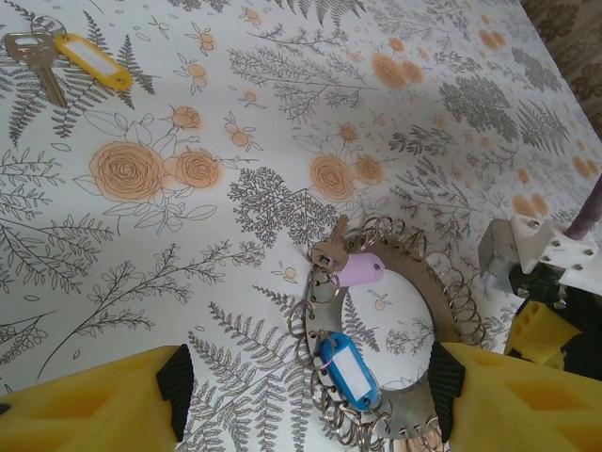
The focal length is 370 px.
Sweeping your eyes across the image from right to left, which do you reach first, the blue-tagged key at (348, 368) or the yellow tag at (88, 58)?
the blue-tagged key

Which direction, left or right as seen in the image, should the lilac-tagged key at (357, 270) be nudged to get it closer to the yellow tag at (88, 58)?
left

